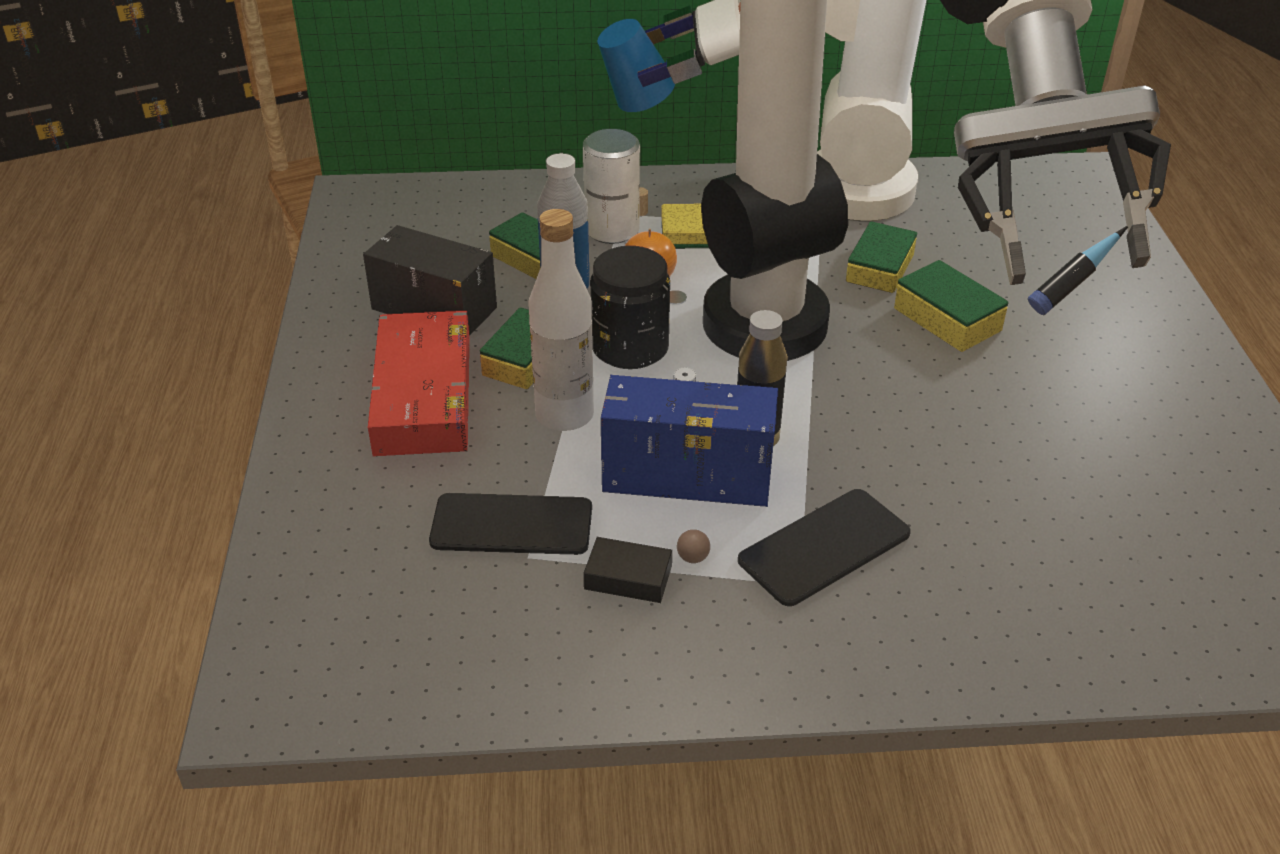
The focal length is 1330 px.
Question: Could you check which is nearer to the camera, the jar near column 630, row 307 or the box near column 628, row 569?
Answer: The box, it seems.

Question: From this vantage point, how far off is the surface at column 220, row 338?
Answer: Somewhere near 2.86 m.

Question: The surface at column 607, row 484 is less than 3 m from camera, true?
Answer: yes

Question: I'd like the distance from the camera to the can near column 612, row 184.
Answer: Roughly 1.54 m.

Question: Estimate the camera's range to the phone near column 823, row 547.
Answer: The phone near column 823, row 547 sits about 1.20 m away.

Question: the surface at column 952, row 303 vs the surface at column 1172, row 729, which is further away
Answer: The surface at column 952, row 303 is more distant.

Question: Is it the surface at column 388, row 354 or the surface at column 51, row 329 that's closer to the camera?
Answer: That's the surface at column 388, row 354.

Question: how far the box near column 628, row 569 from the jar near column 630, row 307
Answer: It comes to 0.31 m.

